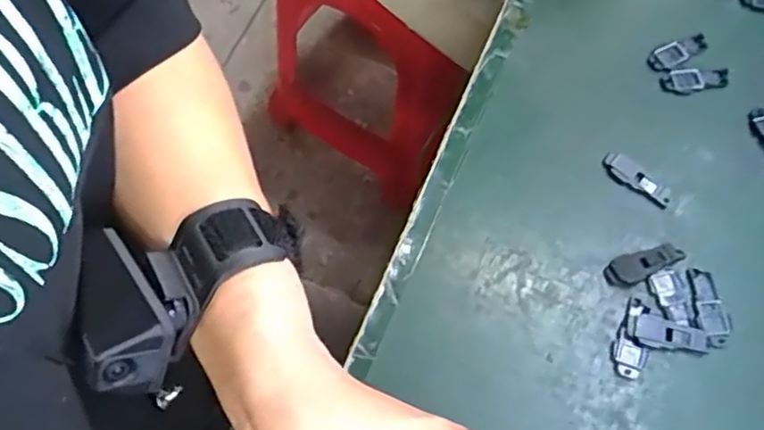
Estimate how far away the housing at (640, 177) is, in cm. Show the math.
Endpoints: (604, 156), (669, 204)
Physical span ≈ 4.4 cm
Span in the image = √((669 − 604)² + (204 − 156)²) = 81 px
Focal length ≈ 650 px
Depth = focal length × physical span / span in the image = 650 × 4.4 / 81 = 35.3 cm
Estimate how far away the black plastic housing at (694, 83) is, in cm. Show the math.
Endpoints: (659, 81), (728, 81)
Physical span ≈ 4.1 cm
Span in the image = 728 − 659 = 69 px
Depth = focal length × physical span / span in the image = 650 × 4.1 / 69 = 38.6 cm
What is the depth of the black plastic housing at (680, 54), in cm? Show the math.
Endpoints: (648, 64), (705, 41)
Physical span ≈ 3.7 cm
Span in the image = √((705 − 648)² + (64 − 41)²) = 61 px
Depth = focal length × physical span / span in the image = 650 × 3.7 / 61 = 39.4 cm
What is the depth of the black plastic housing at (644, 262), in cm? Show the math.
Endpoints: (607, 282), (676, 247)
Physical span ≈ 4.0 cm
Span in the image = √((676 − 607)² + (282 − 247)²) = 77 px
Depth = focal length × physical span / span in the image = 650 × 4.0 / 77 = 33.8 cm
